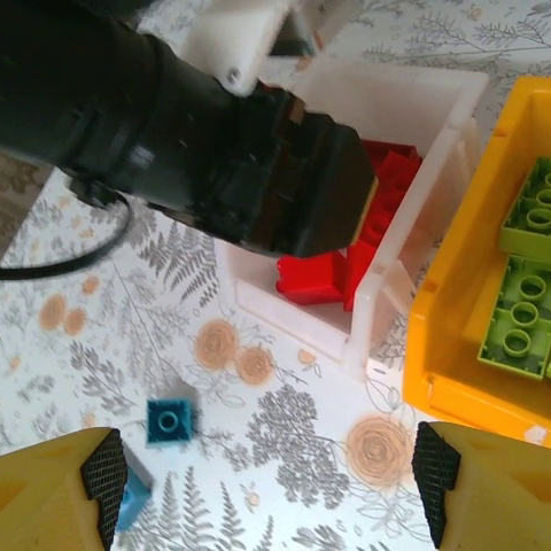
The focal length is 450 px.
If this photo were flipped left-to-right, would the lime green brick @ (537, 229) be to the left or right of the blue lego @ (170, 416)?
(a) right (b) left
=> (b)
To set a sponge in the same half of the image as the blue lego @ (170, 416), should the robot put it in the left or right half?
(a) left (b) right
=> (a)
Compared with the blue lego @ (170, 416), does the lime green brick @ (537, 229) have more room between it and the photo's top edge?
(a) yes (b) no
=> (b)
